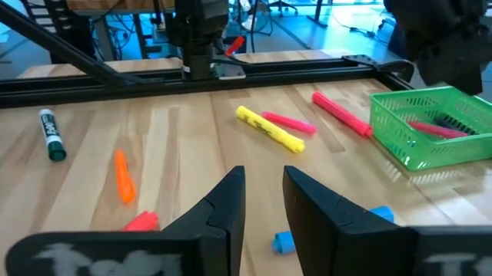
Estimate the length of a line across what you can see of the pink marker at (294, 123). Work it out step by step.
Physical size ~ 8.6 cm
Edge pixels: (262, 114), (315, 130)
Size in the image = sqrt((315 - 262)**2 + (130 - 114)**2) = 55 px
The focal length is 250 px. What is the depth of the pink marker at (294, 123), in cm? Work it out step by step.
Distance from the camera = focal length * physical size / size in the image = 250 * 8.6 / 55 = 39.1 cm
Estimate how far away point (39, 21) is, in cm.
125.3
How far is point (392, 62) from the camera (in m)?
0.499
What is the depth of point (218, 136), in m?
0.358
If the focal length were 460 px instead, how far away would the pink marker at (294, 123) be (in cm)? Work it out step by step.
Distance from the camera = focal length * physical size / size in the image = 460 * 8.6 / 55 = 71.9 cm
